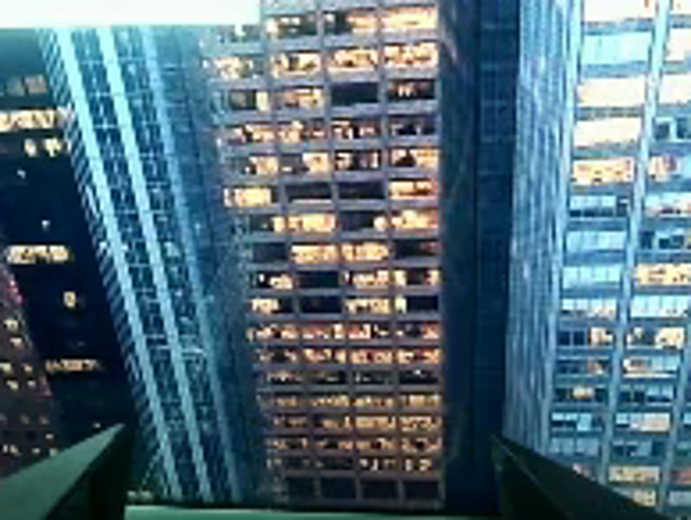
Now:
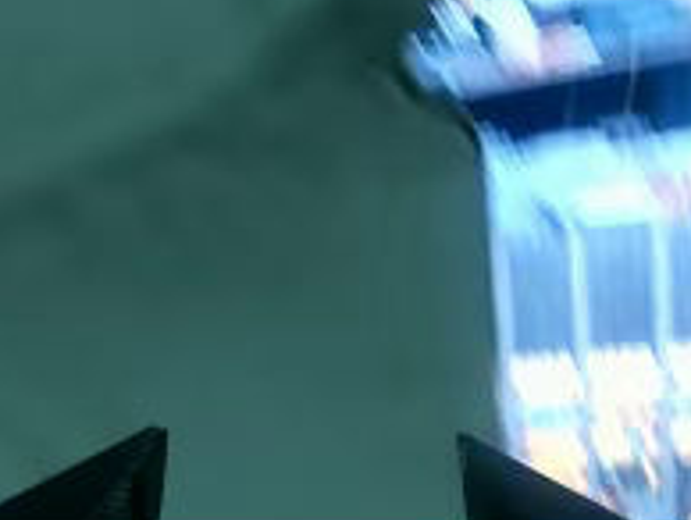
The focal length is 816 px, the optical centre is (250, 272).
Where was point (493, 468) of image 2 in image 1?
on the gripper
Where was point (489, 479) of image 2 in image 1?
on the gripper
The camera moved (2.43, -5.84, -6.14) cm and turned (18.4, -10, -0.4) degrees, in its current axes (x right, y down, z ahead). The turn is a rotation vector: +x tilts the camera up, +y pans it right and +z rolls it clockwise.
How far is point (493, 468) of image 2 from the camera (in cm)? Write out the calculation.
Match in image 1: it moves with the camera, so can't triangulate
Depth ≈ 14.2 cm
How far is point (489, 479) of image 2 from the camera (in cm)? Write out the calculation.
Match in image 1: it moves with the camera, so can't triangulate
Depth ≈ 14.0 cm
